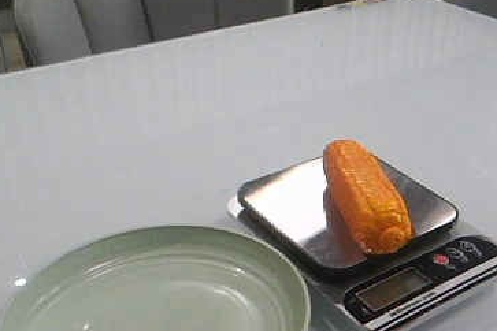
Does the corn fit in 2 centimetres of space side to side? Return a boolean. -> false
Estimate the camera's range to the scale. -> 46.3 centimetres.
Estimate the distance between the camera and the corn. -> The camera is 47.0 centimetres from the corn.
